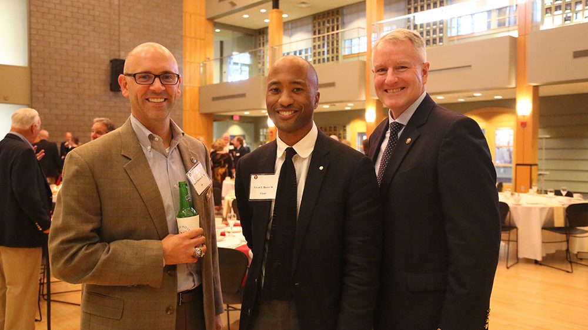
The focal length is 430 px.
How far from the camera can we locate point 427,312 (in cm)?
158

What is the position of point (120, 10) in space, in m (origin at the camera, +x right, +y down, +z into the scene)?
(-5.62, -5.00, 14.01)

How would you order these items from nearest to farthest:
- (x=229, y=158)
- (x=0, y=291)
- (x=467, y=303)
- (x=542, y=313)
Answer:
(x=467, y=303) → (x=0, y=291) → (x=542, y=313) → (x=229, y=158)

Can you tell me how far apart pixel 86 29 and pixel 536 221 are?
43.1 ft

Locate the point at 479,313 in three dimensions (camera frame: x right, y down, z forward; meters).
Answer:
(0.65, 0.52, 1.51)

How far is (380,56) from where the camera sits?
175 centimetres

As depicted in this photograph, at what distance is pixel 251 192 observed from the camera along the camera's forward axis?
1.69 metres

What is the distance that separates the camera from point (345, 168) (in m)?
1.58

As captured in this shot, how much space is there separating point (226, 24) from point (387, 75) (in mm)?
17992

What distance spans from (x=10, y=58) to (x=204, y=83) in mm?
6412

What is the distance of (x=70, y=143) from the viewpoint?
1171cm

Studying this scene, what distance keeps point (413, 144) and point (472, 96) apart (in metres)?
11.3

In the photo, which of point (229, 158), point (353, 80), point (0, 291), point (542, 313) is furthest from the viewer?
point (353, 80)

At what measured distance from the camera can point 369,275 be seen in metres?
1.54

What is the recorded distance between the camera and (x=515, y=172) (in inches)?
397

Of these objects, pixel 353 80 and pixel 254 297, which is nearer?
pixel 254 297

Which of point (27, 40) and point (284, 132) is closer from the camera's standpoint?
point (284, 132)

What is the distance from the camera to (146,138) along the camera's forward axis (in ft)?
5.62

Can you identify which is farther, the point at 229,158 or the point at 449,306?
the point at 229,158

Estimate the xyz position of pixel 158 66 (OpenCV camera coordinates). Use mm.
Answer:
(-522, -380, 1668)

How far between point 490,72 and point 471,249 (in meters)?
9.43

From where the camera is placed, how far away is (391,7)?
14.7 meters

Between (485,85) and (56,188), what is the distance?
356 inches
